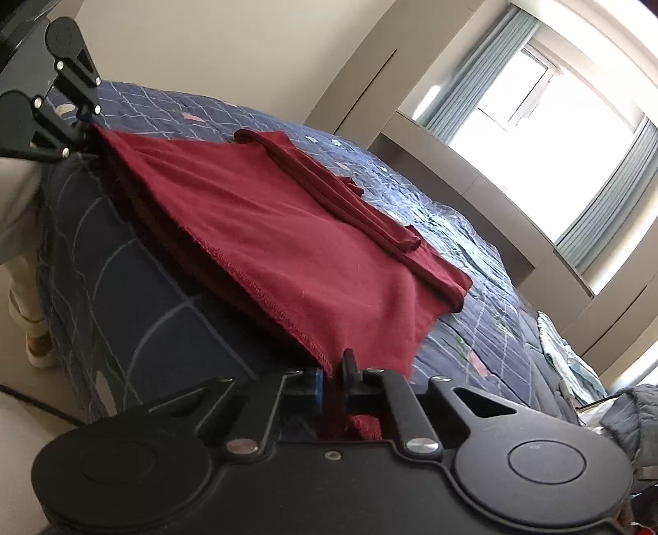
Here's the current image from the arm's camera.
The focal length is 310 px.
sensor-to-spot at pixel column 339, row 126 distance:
6.6 ft
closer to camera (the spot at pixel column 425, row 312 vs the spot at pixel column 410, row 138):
The spot at pixel column 425, row 312
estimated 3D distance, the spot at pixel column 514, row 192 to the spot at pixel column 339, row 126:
4.8 ft
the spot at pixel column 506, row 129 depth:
6.6 ft
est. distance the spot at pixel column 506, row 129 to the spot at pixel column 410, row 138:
3.2 ft
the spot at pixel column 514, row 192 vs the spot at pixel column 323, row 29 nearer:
The spot at pixel column 323, row 29
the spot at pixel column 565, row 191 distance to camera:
6.1 ft
